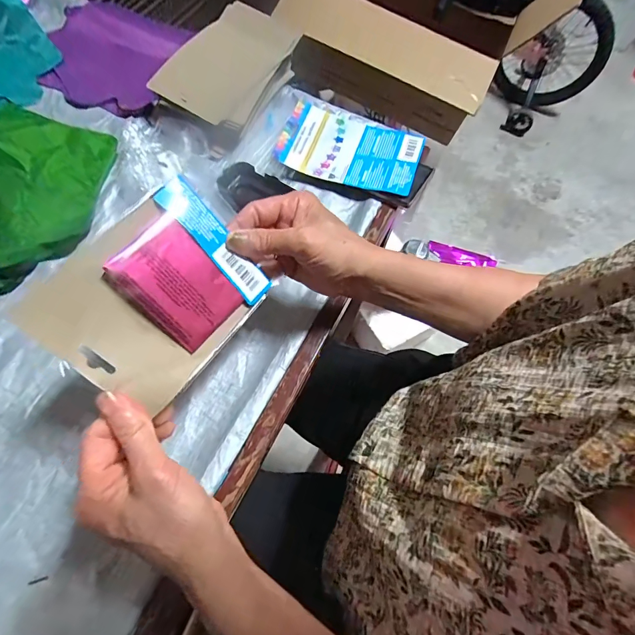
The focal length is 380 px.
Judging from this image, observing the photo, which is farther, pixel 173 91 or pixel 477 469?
pixel 173 91

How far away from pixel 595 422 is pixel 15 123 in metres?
0.700

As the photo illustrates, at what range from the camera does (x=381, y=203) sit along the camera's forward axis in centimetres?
48.3

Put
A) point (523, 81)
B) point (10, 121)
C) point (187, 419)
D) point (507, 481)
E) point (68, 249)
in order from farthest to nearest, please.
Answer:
point (523, 81) > point (10, 121) > point (68, 249) > point (187, 419) > point (507, 481)

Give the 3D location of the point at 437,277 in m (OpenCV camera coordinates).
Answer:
(0.115, -0.038, 0.367)

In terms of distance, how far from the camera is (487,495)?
0.232 meters

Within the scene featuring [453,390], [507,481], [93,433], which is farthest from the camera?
[453,390]

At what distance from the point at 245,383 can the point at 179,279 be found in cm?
14.6

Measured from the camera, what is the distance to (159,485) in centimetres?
24.1

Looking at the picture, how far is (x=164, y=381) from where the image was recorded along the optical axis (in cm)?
28.7

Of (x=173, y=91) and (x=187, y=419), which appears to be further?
(x=173, y=91)

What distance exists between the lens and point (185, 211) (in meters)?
0.294

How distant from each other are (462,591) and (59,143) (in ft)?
2.066

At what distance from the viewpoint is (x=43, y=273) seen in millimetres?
432

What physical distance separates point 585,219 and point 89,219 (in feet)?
5.561

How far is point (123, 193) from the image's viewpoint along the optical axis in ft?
1.508

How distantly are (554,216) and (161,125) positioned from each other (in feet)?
4.878

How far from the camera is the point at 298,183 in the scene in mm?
502

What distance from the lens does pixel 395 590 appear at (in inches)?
10.08

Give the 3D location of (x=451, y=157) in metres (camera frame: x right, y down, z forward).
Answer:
(0.528, -0.630, 1.505)

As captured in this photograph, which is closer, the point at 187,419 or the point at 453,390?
the point at 453,390

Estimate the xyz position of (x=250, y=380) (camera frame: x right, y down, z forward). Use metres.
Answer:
(-0.069, 0.065, 0.395)

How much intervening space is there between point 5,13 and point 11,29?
0.020 m
